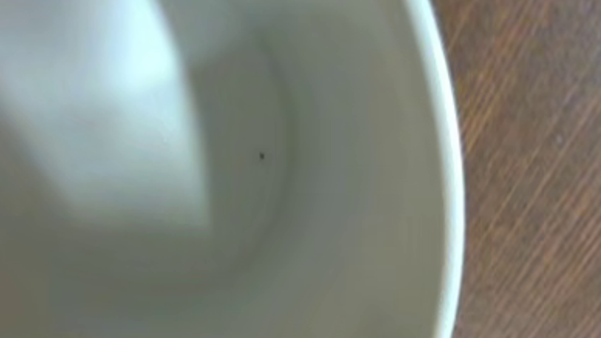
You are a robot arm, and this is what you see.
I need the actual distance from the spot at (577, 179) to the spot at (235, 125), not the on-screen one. 85 mm.
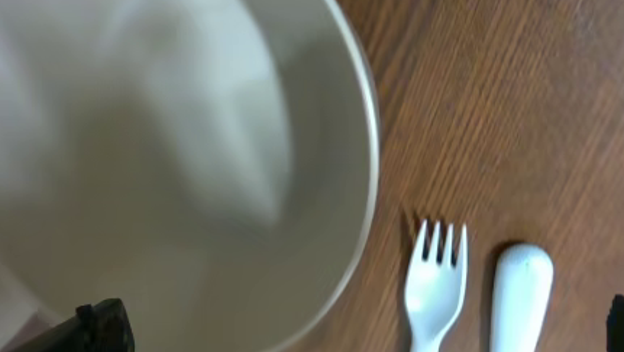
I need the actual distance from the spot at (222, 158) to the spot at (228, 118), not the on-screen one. 20 mm.
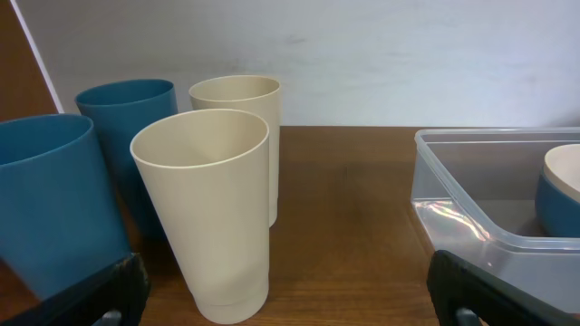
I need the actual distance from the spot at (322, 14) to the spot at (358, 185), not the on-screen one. 318 mm.
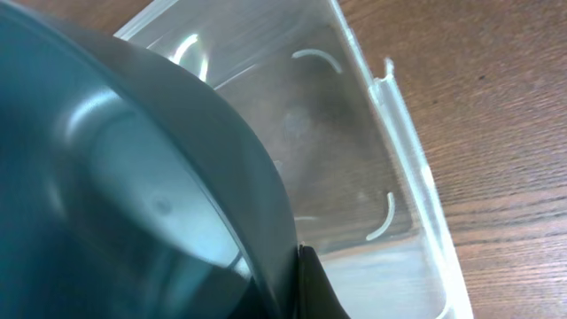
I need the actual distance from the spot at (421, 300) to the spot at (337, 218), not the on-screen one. 81 mm.
